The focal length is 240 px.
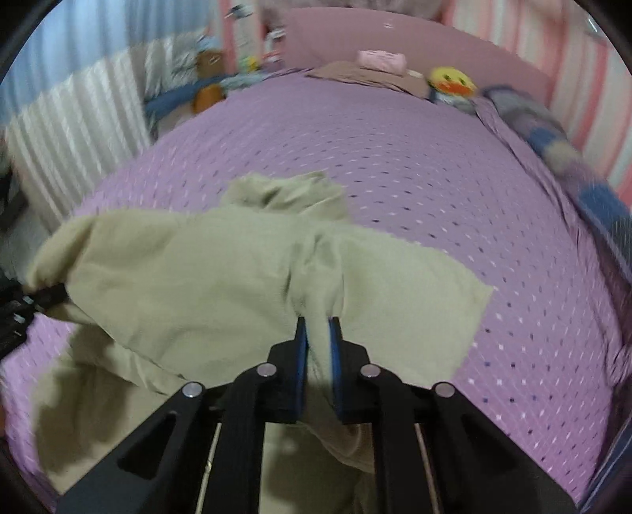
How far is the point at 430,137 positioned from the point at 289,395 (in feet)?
2.538

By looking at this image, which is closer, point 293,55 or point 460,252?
point 460,252

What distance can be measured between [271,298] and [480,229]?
0.400 meters

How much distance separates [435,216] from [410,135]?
1.225 ft

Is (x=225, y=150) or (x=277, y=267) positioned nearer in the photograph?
(x=277, y=267)

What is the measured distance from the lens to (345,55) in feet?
3.809

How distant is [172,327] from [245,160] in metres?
0.417

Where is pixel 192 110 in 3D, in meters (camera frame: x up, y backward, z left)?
(1.099, -1.344, 0.914)

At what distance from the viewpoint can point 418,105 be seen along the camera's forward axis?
87.1cm

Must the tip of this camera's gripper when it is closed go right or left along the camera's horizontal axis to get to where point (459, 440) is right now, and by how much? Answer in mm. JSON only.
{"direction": "right", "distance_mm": 38}

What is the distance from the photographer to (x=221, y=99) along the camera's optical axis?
138.4cm

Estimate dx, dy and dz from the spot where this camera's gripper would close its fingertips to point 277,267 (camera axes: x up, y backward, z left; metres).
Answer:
(0.033, -0.020, 0.026)

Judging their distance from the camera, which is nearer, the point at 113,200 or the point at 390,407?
the point at 390,407

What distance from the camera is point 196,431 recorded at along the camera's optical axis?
5.3 centimetres

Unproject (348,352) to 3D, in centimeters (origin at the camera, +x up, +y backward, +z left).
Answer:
(-3.7, -9.3, -1.3)

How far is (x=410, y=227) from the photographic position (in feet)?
1.168

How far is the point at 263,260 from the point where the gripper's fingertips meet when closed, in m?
0.057

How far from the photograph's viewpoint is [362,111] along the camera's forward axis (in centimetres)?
71.9

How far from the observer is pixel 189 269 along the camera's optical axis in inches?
6.42

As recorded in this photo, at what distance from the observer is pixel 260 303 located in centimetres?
14.2

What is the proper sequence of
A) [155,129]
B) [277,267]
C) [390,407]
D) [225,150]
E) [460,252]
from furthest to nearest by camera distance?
[155,129] → [225,150] → [460,252] → [277,267] → [390,407]

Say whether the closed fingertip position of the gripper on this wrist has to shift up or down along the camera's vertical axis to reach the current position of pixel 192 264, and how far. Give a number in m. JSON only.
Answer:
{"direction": "up", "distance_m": 0.035}

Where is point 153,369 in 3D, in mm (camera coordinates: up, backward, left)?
(-89, -152, 135)

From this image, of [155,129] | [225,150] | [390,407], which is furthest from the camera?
[155,129]

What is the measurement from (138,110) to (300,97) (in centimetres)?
105.3

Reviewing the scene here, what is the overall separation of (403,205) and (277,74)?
1.443 meters

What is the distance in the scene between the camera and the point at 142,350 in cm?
14.8
